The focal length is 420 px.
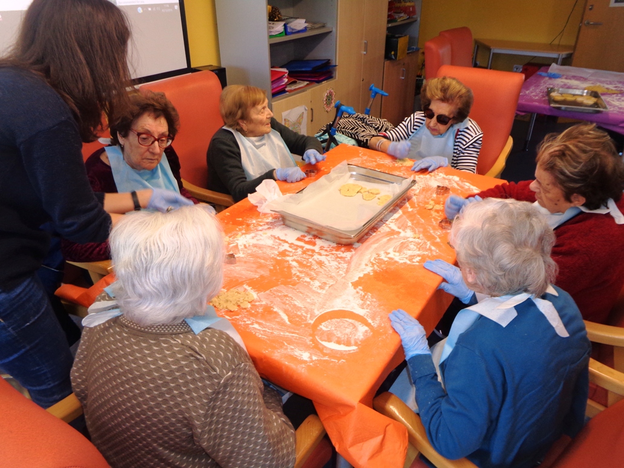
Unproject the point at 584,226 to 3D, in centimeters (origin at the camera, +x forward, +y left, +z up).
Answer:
(150, -98, 3)

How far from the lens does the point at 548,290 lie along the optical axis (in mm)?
1129

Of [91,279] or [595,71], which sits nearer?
[91,279]

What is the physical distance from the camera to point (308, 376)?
41.2 inches

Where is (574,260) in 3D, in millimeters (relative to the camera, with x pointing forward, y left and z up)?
(1456, -915, -91)

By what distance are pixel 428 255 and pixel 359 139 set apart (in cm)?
166

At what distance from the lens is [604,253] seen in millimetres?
1440

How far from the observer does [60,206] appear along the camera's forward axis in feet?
3.73

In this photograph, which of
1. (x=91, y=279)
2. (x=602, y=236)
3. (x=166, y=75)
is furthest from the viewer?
(x=166, y=75)

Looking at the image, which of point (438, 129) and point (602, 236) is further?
point (438, 129)

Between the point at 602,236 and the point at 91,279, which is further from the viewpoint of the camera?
the point at 91,279

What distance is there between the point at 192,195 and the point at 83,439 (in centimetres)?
176

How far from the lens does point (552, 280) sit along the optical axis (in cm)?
116

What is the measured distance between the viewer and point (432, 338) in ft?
6.45

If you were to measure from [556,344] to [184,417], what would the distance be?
0.88 metres

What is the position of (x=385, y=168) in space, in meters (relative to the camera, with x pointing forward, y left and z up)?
(2.24, -0.39, 0.35)

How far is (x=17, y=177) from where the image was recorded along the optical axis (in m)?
1.12

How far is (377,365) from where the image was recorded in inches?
42.4

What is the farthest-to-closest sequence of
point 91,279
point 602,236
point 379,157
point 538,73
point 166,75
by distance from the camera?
point 538,73
point 166,75
point 379,157
point 91,279
point 602,236

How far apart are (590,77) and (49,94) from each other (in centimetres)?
438

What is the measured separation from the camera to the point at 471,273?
113 centimetres

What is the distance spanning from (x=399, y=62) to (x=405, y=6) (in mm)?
759

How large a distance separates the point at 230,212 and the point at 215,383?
102cm
